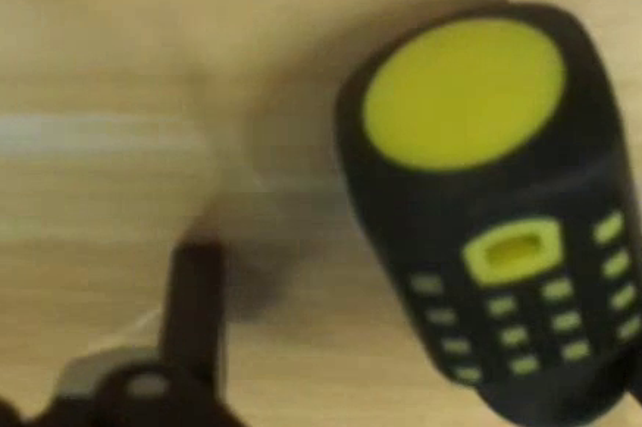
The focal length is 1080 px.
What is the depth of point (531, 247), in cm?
12.8
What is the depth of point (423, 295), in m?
0.135
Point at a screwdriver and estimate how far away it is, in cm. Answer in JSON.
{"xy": [497, 216], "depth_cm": 12.4}
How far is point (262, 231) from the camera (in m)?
0.163
